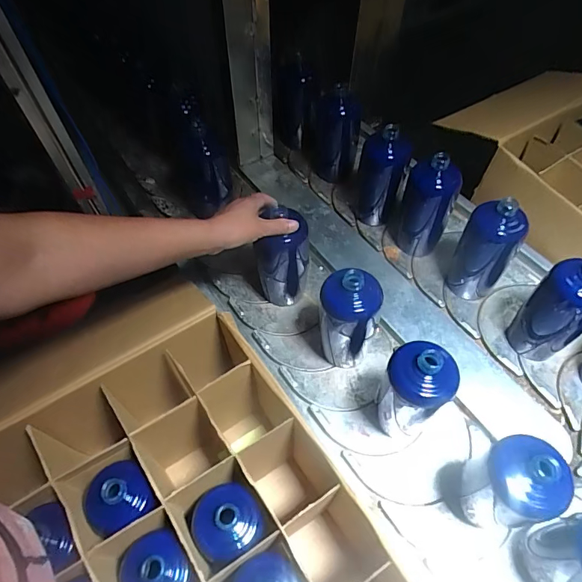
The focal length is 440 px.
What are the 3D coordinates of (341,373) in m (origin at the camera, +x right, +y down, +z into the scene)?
(0.078, 0.127, 0.673)

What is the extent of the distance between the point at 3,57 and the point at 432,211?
64.0 cm

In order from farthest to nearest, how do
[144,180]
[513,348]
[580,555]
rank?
[144,180] → [513,348] → [580,555]

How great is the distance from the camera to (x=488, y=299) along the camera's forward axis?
74.2 cm

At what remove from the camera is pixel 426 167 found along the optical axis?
0.694 meters

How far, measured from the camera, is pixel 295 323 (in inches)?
28.33

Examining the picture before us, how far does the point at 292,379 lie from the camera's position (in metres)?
0.655

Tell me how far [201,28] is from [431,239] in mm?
520

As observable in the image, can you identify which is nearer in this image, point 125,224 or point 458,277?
point 125,224

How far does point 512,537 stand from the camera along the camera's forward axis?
1.782 feet

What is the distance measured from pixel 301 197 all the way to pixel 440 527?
23.36 inches

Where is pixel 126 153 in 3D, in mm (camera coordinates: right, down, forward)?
(-358, -298, 950)

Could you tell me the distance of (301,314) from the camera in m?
0.727

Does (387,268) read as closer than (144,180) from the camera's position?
Yes

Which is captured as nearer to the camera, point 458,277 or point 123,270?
point 123,270

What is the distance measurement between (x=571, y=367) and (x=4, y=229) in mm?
764

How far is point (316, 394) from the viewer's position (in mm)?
653

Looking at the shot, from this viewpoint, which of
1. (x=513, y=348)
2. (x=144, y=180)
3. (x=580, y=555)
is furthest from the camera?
(x=144, y=180)

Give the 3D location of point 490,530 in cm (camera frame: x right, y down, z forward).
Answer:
(25.1, 30.1, 55.2)

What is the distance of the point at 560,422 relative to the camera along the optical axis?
631mm

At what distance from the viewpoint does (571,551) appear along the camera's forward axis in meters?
0.443

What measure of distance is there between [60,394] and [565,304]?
68.2cm

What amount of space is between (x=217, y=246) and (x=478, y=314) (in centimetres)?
45.2
